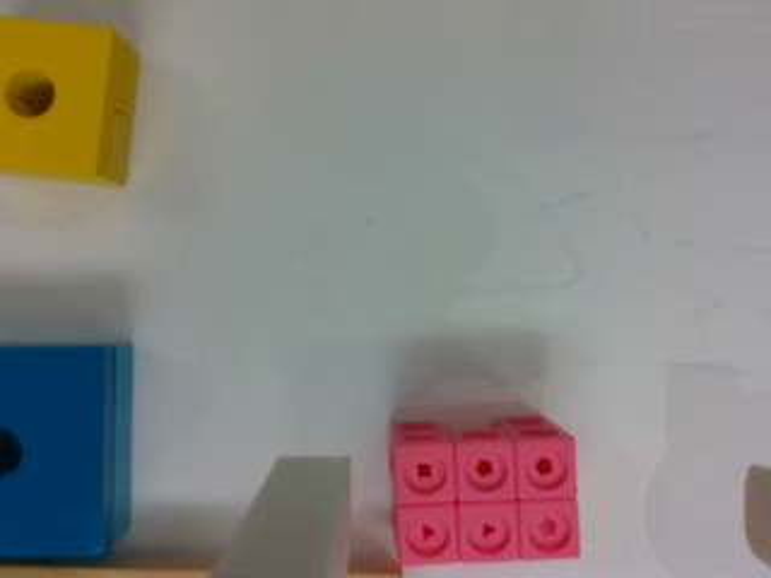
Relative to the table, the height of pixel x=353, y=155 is 0.0 cm.
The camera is 27.8 cm above the table.
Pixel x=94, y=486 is 2.9 cm above the table.
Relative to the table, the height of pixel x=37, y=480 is 2.9 cm.
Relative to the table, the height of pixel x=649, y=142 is 0.0 cm.
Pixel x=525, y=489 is 3.9 cm above the table.
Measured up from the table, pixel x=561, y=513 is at 3.8 cm.
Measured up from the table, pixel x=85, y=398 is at 2.9 cm.
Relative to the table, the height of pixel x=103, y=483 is 2.9 cm.
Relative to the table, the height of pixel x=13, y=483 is 2.9 cm.
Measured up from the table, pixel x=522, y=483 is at 3.9 cm.
